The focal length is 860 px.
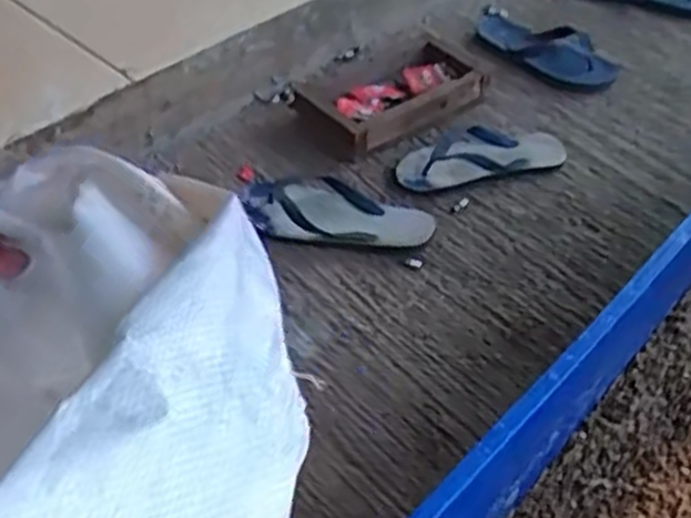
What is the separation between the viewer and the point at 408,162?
4.174ft

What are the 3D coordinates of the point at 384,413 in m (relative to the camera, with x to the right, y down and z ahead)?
(0.042, 0.168, 0.940)

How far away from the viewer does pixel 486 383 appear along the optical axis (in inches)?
37.91

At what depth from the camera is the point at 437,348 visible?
1000 mm

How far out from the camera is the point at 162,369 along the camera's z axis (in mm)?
260

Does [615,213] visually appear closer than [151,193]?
No

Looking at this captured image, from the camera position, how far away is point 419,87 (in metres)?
1.357

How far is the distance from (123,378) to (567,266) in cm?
91.7

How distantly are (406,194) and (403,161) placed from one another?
0.071m

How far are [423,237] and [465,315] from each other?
0.147 metres

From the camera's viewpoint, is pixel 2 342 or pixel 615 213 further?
pixel 615 213

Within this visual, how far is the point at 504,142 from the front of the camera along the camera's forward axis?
4.230 ft

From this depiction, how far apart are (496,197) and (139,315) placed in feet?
3.182

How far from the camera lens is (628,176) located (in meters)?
1.220

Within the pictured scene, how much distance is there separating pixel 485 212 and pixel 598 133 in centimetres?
24.7

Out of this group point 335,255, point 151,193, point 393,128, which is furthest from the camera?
point 393,128

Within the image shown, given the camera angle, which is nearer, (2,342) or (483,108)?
(2,342)

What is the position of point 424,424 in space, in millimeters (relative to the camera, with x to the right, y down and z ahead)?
(85, 179, 930)

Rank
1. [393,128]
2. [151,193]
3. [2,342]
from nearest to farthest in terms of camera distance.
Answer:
[151,193], [2,342], [393,128]

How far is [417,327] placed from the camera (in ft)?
3.374

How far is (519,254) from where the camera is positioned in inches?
44.17

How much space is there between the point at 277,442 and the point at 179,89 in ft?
3.339

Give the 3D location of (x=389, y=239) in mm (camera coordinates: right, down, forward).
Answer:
(58, -26, 1129)
